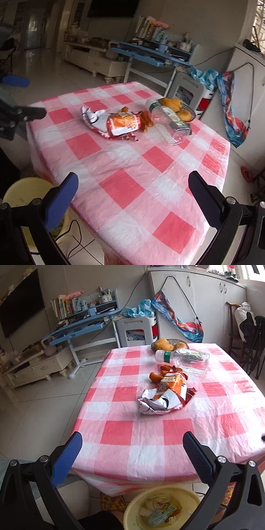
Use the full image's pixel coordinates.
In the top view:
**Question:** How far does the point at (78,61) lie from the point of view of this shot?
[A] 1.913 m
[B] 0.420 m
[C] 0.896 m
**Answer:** [A]

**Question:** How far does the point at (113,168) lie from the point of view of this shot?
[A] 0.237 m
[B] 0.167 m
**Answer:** [A]

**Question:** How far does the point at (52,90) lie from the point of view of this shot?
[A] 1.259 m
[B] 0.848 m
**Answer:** [A]

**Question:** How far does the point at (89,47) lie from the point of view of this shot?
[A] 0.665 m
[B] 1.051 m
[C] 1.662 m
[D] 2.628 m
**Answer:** [C]

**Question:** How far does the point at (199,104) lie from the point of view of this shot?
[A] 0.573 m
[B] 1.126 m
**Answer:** [B]

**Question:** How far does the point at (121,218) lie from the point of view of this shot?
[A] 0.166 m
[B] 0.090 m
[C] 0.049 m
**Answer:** [A]

